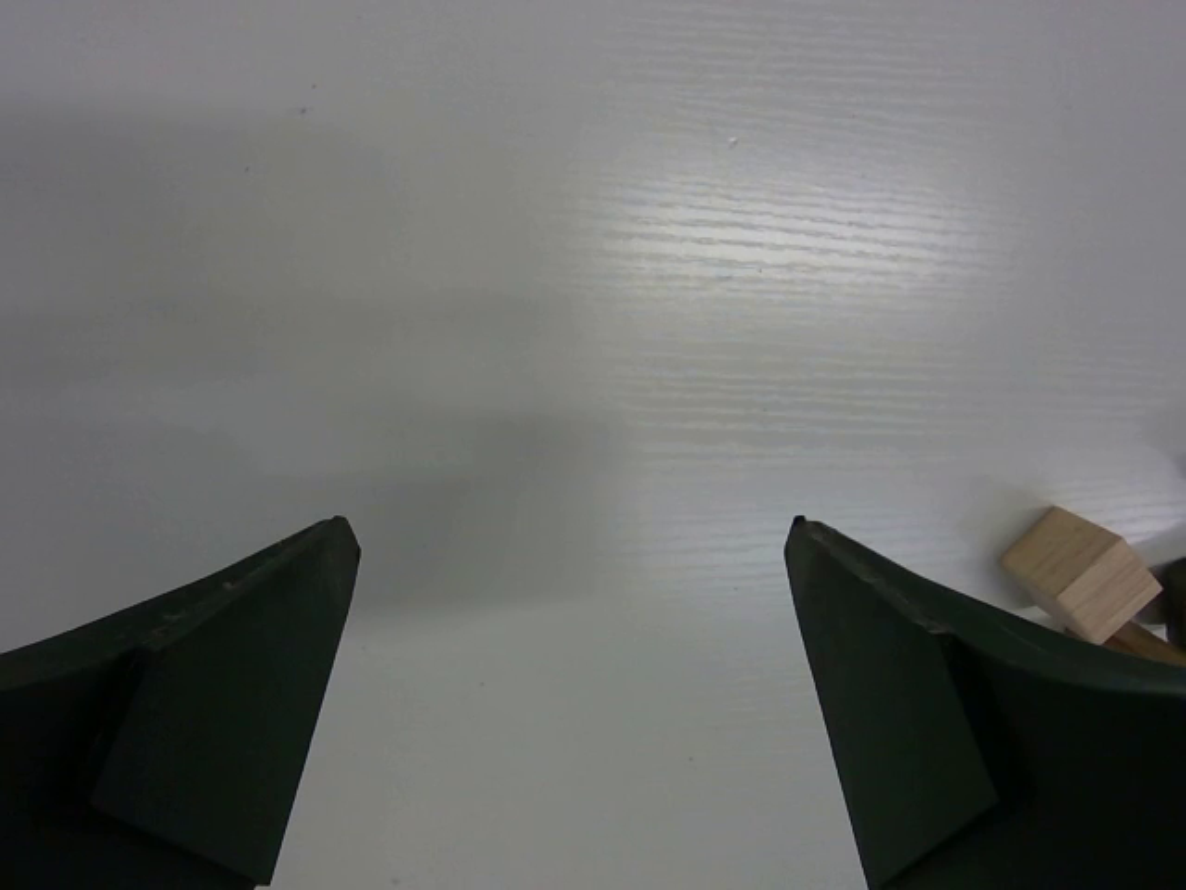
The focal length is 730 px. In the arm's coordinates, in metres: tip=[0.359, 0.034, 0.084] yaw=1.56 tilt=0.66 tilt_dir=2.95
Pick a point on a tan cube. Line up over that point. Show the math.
Tan cube: pixel (1077, 566)
Spot straight below the gripper: (541, 451)
Gap right in the picture ≈ 0.177 m
Gap up in the picture ≈ -0.042 m
Picture right, in the arm's axes = (cos(yaw), sin(yaw)) = (cos(1.56), sin(1.56)) = (0.011, 1.000)
Picture up, in the arm's axes = (-sin(yaw), cos(yaw)) = (-1.000, 0.011)
Move = gap right × picture right + gap up × picture up = 0.177 × (0.011, 1.000) + (-0.042) × (-1.000, 0.011) = (0.044, 0.177) m
Target = tip + move = (0.359, 0.034) + (0.044, 0.177) = (0.403, 0.211) m
Distance to move = √(0.044² + 0.177²) = 0.182 m
Lined up already (within 0.02 m)? 0.182 ≥ 0.02, so no
